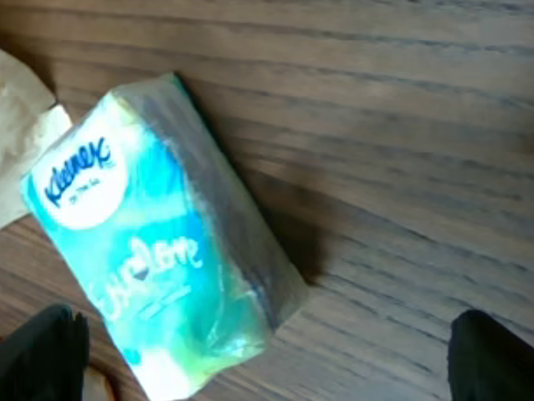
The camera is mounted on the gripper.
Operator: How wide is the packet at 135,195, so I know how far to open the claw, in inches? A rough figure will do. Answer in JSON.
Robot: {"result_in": 2}
